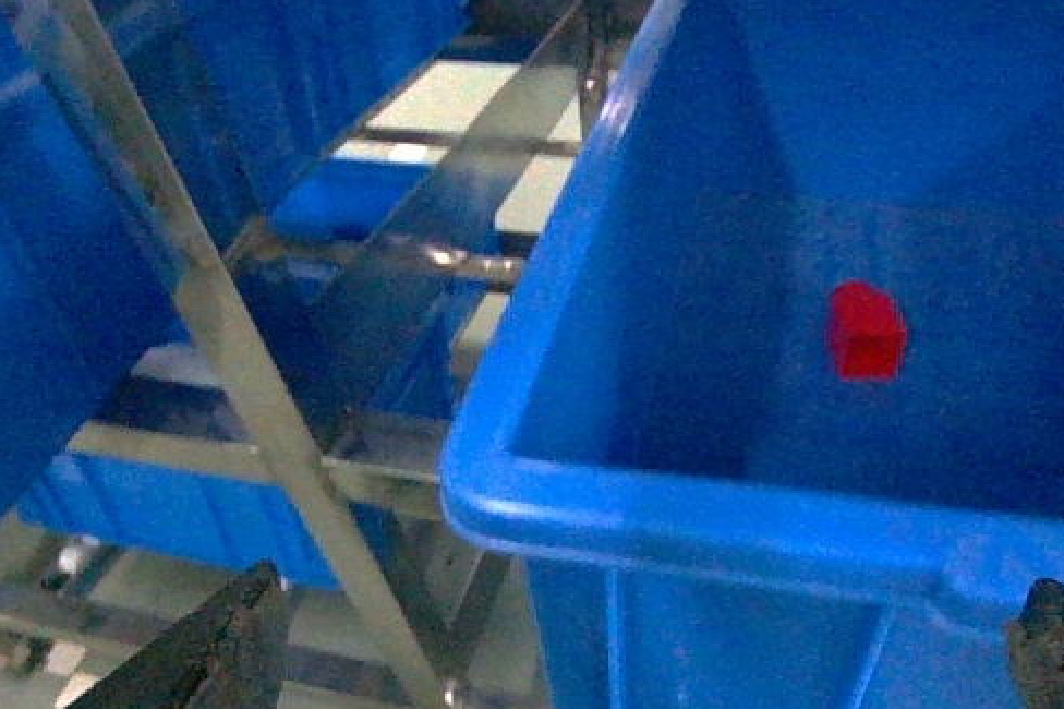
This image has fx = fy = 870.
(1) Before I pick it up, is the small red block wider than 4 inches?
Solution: No
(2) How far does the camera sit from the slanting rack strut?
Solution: 14 inches
